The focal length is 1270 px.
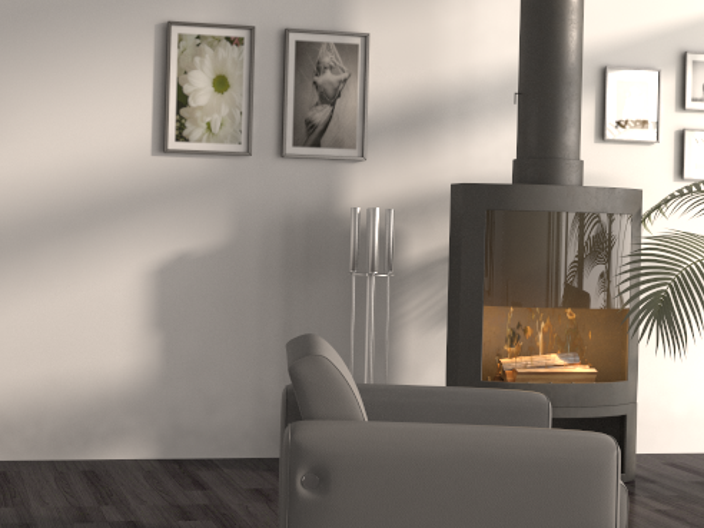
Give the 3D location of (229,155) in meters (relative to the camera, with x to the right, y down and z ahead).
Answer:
(-0.54, -0.48, 5.60)

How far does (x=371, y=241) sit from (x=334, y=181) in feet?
1.69

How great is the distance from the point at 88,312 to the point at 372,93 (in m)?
1.63

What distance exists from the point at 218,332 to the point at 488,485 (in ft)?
8.45

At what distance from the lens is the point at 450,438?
10.6 feet

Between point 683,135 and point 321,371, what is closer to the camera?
point 321,371

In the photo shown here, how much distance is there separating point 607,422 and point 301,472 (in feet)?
9.26

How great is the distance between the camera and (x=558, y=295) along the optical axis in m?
5.32

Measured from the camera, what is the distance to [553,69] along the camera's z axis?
211 inches

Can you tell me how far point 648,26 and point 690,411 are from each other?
1861 millimetres

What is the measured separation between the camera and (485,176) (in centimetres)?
599

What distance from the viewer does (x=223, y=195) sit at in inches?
221

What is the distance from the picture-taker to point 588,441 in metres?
3.26

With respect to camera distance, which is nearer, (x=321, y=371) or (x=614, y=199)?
(x=321, y=371)

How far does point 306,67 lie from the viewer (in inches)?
224

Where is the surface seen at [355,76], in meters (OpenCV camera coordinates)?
(0.01, -0.85, 5.76)

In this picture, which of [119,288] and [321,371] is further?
[119,288]

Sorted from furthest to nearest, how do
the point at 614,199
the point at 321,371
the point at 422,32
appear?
1. the point at 422,32
2. the point at 614,199
3. the point at 321,371

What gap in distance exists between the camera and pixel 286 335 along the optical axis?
18.8ft

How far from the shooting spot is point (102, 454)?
18.0ft

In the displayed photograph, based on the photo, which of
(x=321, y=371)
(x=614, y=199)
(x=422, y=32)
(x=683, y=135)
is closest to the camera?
(x=321, y=371)

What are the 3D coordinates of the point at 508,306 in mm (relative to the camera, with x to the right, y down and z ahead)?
(679, 186, 5695)

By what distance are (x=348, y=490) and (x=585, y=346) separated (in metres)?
2.76
